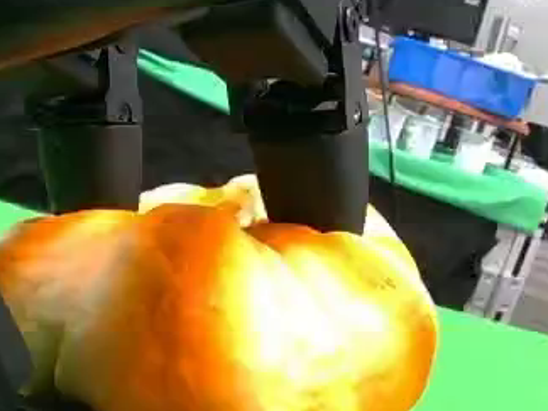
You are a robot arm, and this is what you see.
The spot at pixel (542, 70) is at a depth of 142.9 cm.
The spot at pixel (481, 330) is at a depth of 54.1 cm.
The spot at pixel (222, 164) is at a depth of 94.1 cm.
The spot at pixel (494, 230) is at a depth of 102.4 cm.
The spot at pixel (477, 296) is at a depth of 105.7 cm.
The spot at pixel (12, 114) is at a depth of 88.0 cm.
